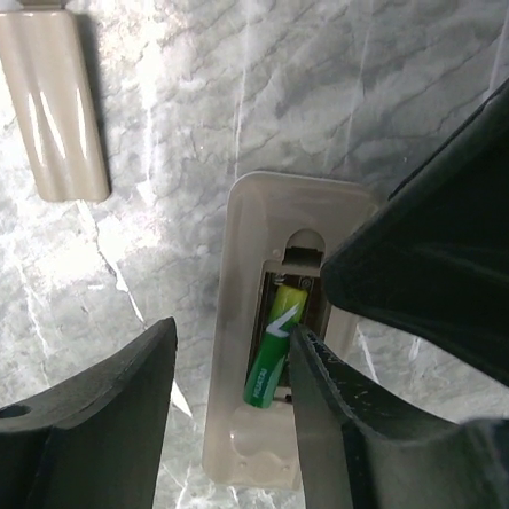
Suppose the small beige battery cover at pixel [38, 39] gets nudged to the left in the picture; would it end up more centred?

no

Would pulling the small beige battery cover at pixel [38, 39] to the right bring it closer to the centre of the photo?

yes

